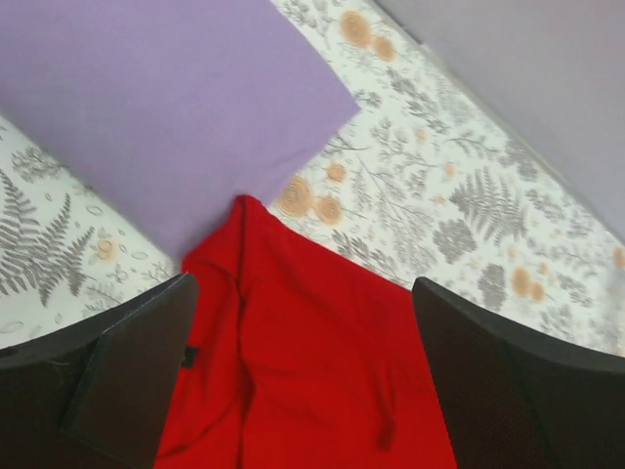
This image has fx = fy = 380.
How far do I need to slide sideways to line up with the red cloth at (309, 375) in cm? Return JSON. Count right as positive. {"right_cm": 0.5}
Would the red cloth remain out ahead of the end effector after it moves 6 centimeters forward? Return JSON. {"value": false}
